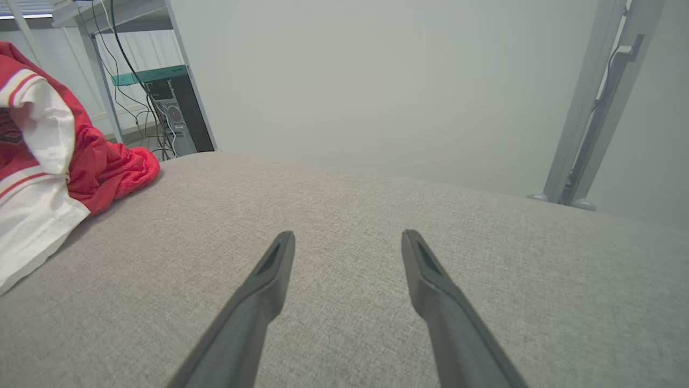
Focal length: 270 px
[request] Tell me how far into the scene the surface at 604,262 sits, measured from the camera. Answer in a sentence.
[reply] Its depth is about 0.165 metres.
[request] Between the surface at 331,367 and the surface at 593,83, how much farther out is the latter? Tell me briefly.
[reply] Estimated 0.263 metres.
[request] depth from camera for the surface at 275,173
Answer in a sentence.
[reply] That's 0.358 metres.
